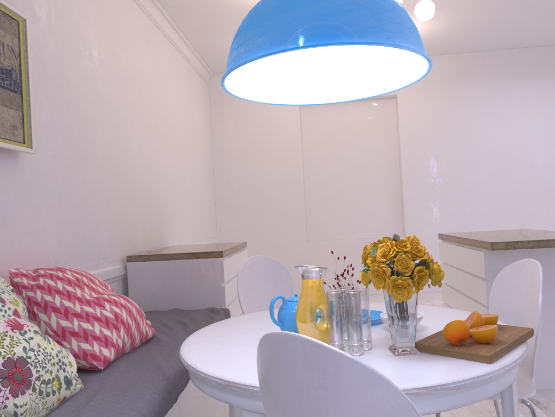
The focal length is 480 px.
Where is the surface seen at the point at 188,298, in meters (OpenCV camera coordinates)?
(-0.59, 0.59, 3.17)

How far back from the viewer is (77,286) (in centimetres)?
203

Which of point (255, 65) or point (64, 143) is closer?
point (255, 65)

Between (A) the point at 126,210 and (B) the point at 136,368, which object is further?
(A) the point at 126,210

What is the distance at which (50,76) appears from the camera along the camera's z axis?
2.49 meters

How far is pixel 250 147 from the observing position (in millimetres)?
6171

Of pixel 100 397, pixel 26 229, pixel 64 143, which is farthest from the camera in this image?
pixel 64 143

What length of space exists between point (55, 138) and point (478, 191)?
16.3 feet

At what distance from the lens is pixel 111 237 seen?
3.09 m

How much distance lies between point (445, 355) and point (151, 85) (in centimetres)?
341

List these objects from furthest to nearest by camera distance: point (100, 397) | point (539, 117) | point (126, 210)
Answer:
1. point (539, 117)
2. point (126, 210)
3. point (100, 397)

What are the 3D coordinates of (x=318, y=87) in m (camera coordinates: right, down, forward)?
(0.14, -0.40, 1.58)

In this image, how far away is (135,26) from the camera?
3.74 metres

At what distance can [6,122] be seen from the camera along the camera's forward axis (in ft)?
6.60

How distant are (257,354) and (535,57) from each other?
6.20 meters

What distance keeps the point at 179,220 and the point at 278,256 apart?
187 cm

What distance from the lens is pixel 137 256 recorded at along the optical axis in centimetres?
320

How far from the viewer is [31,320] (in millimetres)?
1890

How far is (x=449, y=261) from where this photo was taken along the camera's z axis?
3.47 metres

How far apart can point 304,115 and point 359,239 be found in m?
1.74

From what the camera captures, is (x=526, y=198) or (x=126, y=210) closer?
(x=126, y=210)

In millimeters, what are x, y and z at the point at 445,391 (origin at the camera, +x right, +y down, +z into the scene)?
(400, 434, 1143)

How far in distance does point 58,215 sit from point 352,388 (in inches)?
84.1
